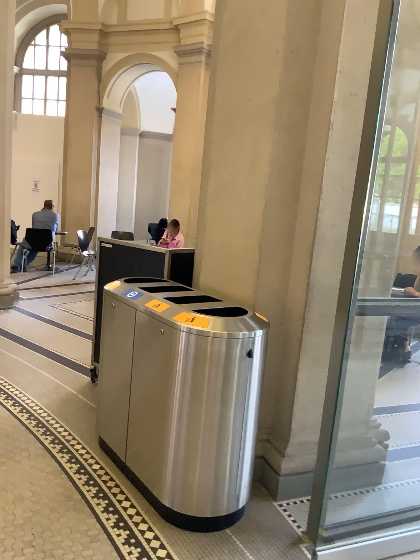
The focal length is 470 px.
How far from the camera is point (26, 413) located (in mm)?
3154

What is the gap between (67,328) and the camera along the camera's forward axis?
16.3 ft

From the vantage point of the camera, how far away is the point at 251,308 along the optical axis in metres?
2.57

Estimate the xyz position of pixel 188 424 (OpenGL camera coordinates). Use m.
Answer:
(-0.10, -0.66, -2.10)

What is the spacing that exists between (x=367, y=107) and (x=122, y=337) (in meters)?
1.62

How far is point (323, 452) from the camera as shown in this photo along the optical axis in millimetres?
2104

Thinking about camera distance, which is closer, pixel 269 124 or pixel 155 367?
pixel 155 367

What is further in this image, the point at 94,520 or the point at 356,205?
the point at 94,520

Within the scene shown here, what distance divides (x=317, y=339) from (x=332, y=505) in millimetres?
881

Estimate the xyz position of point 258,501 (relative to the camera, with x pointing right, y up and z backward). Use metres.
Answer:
(0.25, -1.19, -2.49)

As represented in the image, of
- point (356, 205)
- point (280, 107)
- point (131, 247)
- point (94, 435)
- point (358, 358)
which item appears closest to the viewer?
point (356, 205)

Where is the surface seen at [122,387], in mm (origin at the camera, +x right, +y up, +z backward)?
(-490, -604, -2580)

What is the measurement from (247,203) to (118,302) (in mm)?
891

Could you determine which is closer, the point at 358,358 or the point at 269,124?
the point at 269,124

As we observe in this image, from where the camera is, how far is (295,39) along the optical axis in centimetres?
233

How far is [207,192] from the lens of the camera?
2.84 m

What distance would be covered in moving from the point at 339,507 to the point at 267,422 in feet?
1.89

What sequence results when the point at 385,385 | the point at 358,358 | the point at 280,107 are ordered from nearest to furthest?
1. the point at 280,107
2. the point at 358,358
3. the point at 385,385

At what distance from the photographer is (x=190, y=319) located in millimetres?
2131

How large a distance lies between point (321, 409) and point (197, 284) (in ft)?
4.03

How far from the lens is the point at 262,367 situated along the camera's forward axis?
2.66 metres

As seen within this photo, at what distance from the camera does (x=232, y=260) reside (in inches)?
106

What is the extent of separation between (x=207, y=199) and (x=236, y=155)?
331 mm
